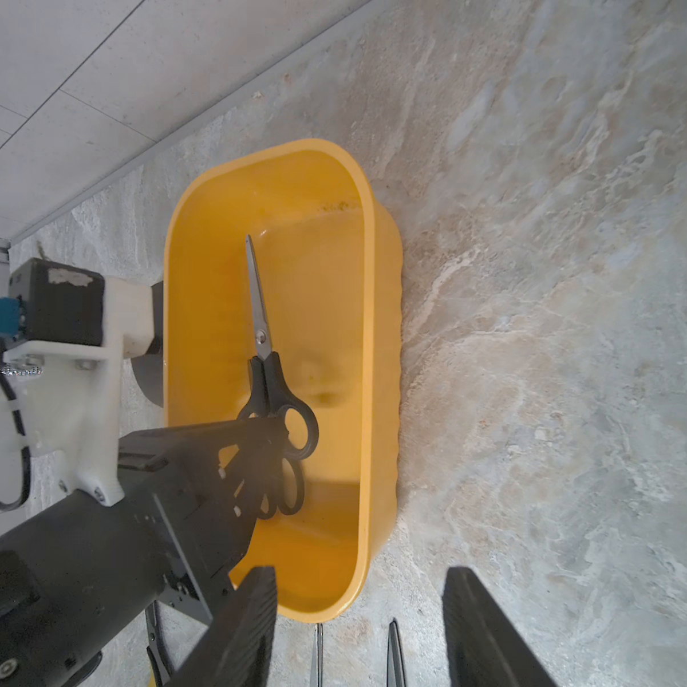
pointing at the shallow mustard-yellow plastic storage box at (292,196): required horizontal and vertical move
Use cm. A rough figure will do. Tell me briefly.
Answer: Approximately 5 cm to the left and 7 cm up.
So if I just push forward from here, do I pass within 5.1 cm of the scissors? Reply YES or NO.
Answer: NO
How far is it, along the gripper's heading, from the fingertips to the shallow mustard-yellow plastic storage box? Use cm. A rough figure will do. Tell me briefly.
Answer: 22 cm or so.
